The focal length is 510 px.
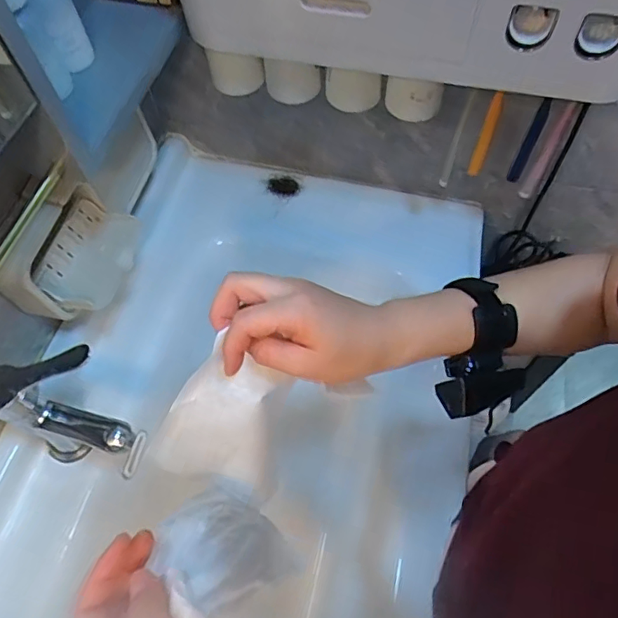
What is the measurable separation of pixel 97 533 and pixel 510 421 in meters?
0.465

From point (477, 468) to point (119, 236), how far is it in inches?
18.26

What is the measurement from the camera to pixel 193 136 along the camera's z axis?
83.1cm

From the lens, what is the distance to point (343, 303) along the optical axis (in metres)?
0.352

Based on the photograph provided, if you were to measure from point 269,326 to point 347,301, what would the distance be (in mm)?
65

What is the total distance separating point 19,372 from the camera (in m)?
0.484

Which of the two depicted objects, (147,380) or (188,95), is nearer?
(147,380)

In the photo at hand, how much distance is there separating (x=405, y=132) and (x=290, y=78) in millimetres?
199

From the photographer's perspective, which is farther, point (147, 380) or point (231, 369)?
point (147, 380)

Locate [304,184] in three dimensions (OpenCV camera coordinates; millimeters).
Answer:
(-6, -194, 792)

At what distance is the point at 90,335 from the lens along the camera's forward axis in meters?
0.659

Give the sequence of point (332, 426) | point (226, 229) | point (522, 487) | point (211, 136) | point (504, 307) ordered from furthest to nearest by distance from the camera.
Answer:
point (211, 136) → point (226, 229) → point (332, 426) → point (504, 307) → point (522, 487)

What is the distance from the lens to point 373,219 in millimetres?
781

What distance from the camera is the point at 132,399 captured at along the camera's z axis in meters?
0.634

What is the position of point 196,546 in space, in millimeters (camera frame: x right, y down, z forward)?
(-70, 147, 331)

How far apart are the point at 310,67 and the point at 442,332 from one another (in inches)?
13.32

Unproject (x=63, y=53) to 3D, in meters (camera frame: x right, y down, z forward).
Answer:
(-0.231, -0.241, 0.480)

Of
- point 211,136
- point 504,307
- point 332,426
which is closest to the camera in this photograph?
point 504,307

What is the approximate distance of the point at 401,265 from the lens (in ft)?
2.488

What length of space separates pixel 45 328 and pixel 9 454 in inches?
5.64

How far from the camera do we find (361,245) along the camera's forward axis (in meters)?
0.774

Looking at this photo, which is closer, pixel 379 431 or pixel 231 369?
pixel 231 369

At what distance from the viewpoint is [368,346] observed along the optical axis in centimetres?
34.6
